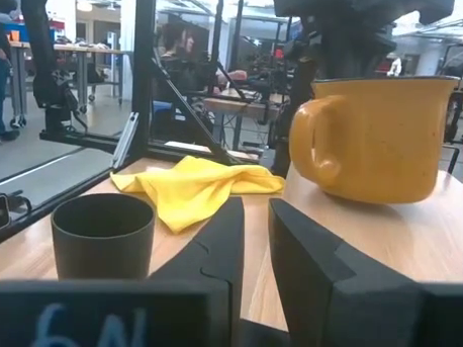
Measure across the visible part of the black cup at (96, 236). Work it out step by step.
Real size ≈ 6.9 cm
Opposite edges: (53, 236), (153, 236)
Size in the image = 153 - 53 = 100 px
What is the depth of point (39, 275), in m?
0.367
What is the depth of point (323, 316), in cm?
6.4
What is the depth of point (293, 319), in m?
0.081
